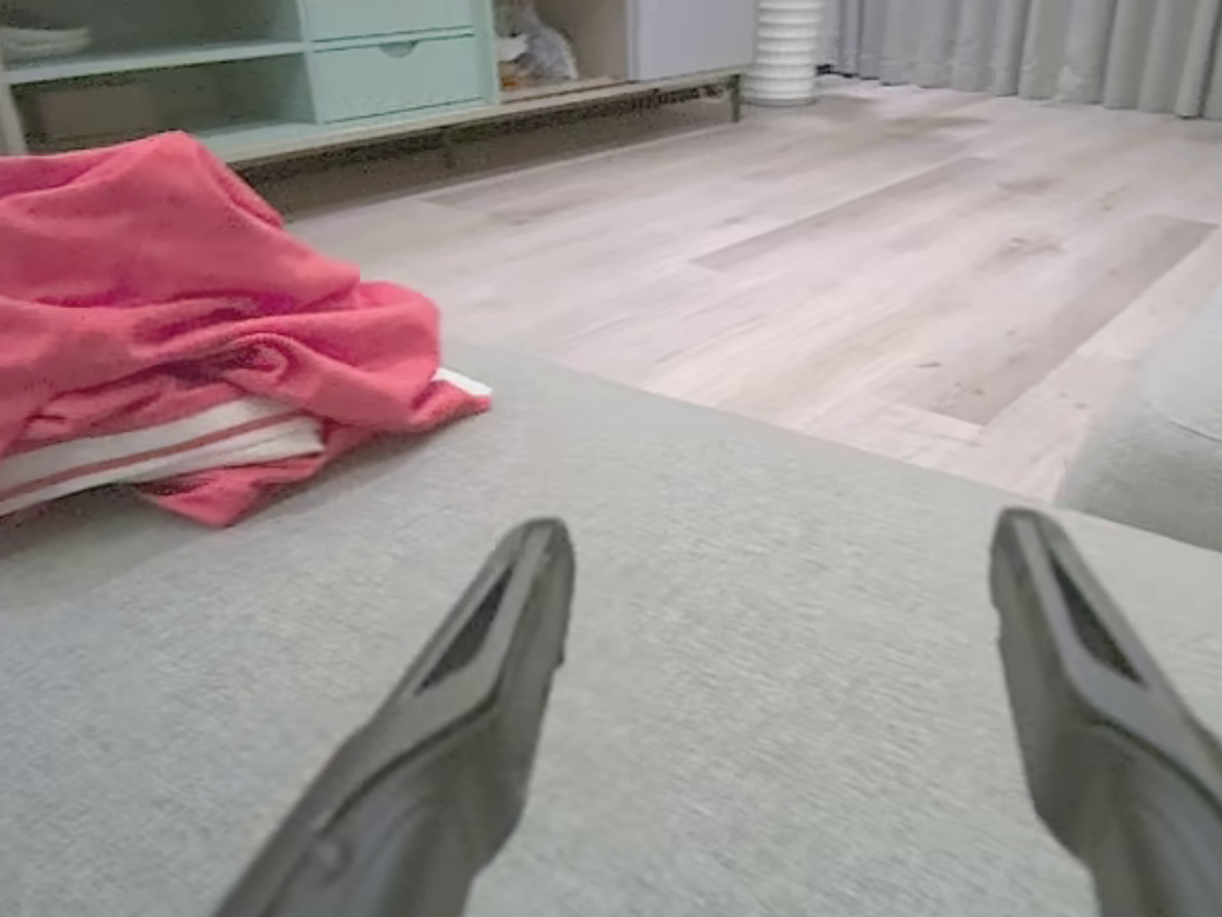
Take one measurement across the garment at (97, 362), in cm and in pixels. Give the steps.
True span ≈ 11.1 cm
Edges: (78, 153), (108, 481)
Span in pixels = √((108 − 78)² + (481 − 153)²) = 329 px
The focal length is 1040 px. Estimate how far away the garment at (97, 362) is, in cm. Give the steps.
Depth = focal length × true span / span in pixels = 1040 × 11.1 / 329 = 35.1 cm
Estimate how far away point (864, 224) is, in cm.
212.9
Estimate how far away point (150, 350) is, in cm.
34.1
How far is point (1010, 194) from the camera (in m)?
2.38
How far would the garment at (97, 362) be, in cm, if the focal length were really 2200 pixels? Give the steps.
Depth = focal length × true span / span in pixels = 2200 × 11.1 / 329 = 74.2 cm
